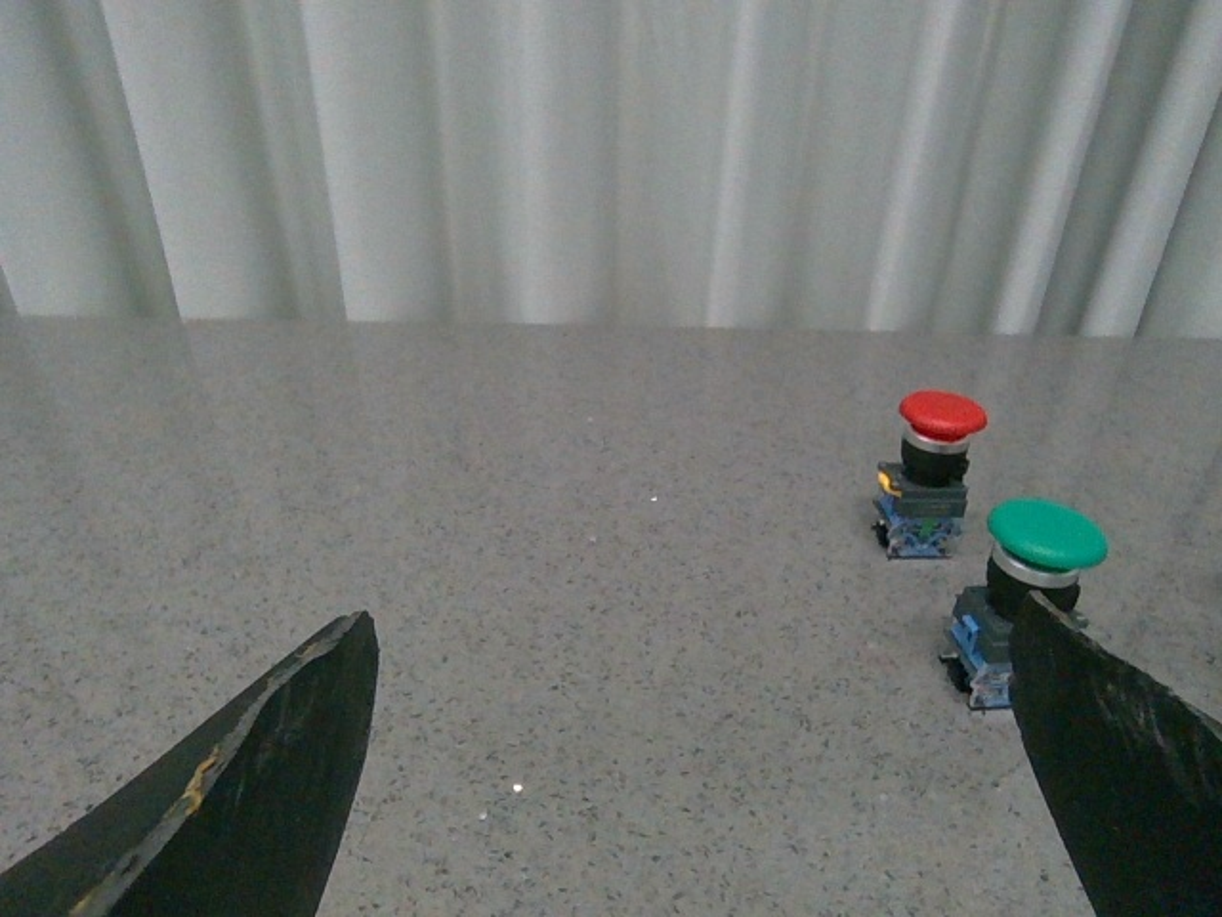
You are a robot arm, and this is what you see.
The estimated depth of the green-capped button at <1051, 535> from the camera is 261 mm.
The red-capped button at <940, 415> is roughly 36 mm across.
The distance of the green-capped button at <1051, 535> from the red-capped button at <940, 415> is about 90 mm.
